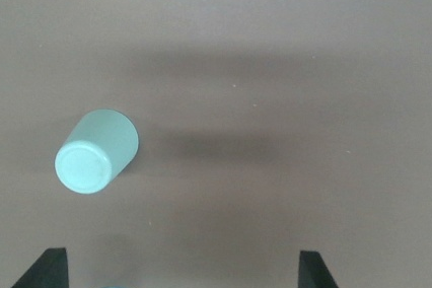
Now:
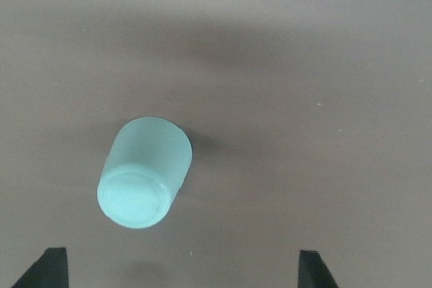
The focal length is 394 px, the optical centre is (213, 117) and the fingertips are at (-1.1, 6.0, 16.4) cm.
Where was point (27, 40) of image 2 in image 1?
out of view
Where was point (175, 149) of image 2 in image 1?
[120, 131]
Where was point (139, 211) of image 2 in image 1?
[87, 178]
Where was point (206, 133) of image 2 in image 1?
[148, 119]
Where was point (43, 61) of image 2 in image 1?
[12, 73]
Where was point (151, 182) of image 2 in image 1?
[94, 154]
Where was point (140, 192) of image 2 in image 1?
[86, 162]
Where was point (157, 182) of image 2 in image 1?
[99, 154]
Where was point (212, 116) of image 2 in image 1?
[150, 104]
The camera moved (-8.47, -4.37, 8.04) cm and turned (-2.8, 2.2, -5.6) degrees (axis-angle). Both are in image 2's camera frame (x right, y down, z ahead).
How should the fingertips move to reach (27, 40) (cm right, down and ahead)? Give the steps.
Match in image 1: out of view, so can't triangulate
Depth by eye ≈ 33.9 cm
Right of the camera = (x − centre x) × depth / focal length = (27 − 213) × 33.9 / 394 = -16.0 cm
Down from the camera = (y − centre y) × depth / focal length = (40 − 117) × 33.9 / 394 = -6.6 cm
From the fingertips = (right, down, depth) − fingertips = (-16.0, -6.6, 33.9) − (-1.1, 6.0, 16.4) = (-14.9, -12.6, 17.5) cm
Between the fingers? no
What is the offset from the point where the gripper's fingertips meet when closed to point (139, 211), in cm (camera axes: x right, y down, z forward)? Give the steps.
Match in image 1: (87, 178)
Lens distortion: small
Without the rotation = (87, 178) rotated by (2.8, -2.2, 5.6) degrees = (66, 146)
Parallax in x = 66 − 139 = -73 px
Pixels from centre = 66 − 213 = -147 px
Depth = (focal length × move right − pixels from centre × move ahead) / parallax = (394 × (-8.47) − (-147) × 8.04) / (-73) = (-3337.18 − (-1181.88)) / (-73) = -2155.3 / (-73) = 29.5 cm
Right of the camera = (x − centre x) × depth / focal length = (139 − 213) × 29.5 / 394 = -5.5 cm
Down from the camera = (y − centre y) × depth / focal length = (211 − 117) × 29.5 / 394 = 7.0 cm
From the fingertips = (right, down, depth) − fingertips = (-5.5, 7.0, 29.5) − (-1.1, 6.0, 16.4) = (-4.4, 1.0, 13.1) cm
Between the fingers? no
